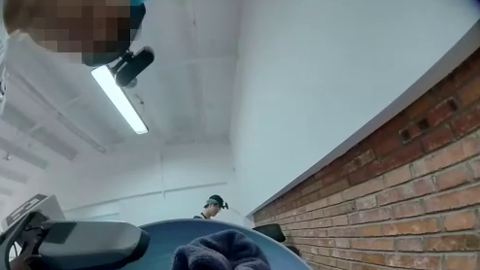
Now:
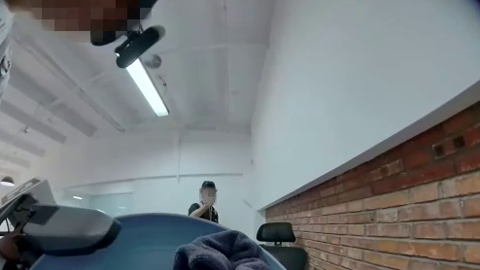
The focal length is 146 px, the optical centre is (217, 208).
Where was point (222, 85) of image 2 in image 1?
[197, 99]
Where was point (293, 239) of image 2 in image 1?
[283, 238]
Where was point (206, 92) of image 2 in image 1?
[183, 107]
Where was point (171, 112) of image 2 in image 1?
[150, 129]
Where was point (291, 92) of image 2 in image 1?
[264, 100]
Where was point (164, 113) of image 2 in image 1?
[144, 130]
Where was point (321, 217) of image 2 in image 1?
[305, 213]
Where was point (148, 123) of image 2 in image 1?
[128, 142]
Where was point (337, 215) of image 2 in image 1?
[320, 209]
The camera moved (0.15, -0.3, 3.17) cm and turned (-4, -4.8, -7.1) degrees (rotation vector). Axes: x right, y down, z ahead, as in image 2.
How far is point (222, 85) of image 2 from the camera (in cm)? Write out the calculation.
Same point in image 1: (197, 99)
Lens distortion: too large to triangulate
Depth ≈ 203.0 cm
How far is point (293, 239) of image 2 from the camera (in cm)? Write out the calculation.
Same point in image 1: (283, 238)
Lens distortion: too large to triangulate
Depth ≈ 116.2 cm
